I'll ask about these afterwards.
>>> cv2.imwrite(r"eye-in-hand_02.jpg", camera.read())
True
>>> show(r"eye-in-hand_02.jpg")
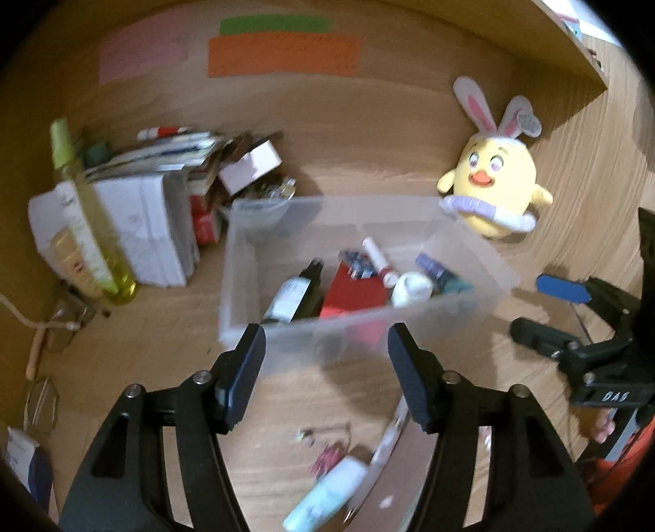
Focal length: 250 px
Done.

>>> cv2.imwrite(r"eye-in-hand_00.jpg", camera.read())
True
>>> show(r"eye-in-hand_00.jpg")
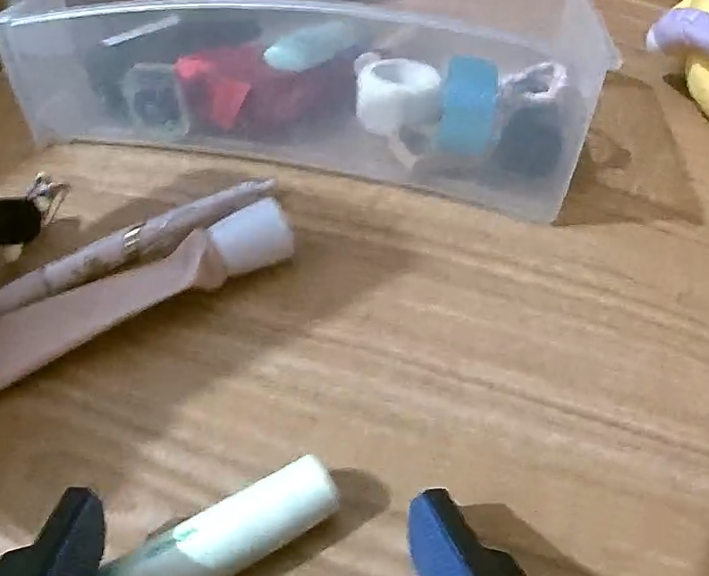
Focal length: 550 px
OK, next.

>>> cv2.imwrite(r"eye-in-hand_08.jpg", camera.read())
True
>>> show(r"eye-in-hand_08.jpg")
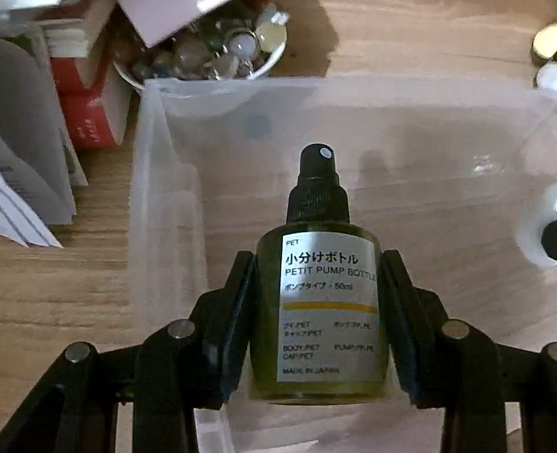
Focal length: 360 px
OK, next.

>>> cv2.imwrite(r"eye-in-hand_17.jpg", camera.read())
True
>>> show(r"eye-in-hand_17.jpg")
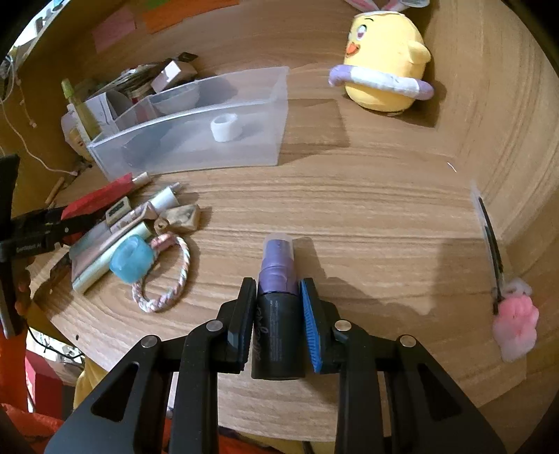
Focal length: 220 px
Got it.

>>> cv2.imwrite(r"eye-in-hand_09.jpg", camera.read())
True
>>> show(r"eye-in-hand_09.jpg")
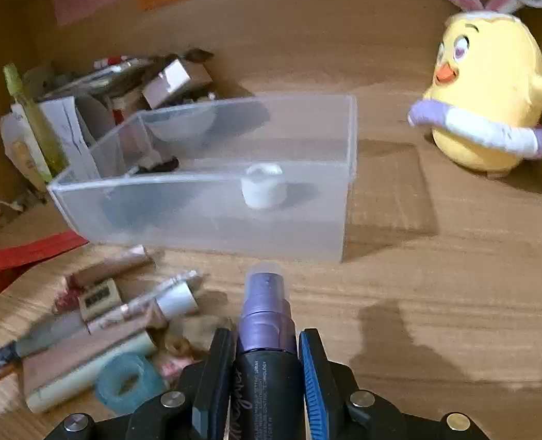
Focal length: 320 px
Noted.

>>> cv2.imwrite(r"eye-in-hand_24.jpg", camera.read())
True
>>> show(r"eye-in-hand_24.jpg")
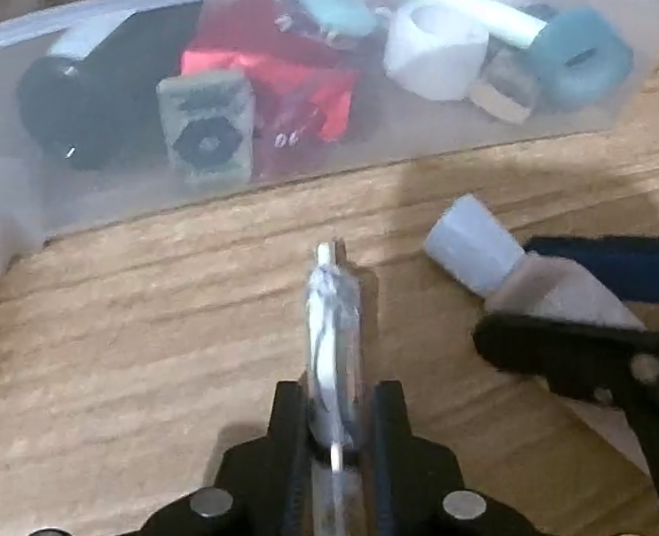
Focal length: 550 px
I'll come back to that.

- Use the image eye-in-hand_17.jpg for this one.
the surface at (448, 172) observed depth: 7.1 in
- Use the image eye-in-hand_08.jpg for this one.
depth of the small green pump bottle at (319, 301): 3.4 in
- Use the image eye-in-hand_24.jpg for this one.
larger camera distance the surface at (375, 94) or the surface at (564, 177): the surface at (564, 177)
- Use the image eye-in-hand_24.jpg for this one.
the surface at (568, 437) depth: 5.2 in
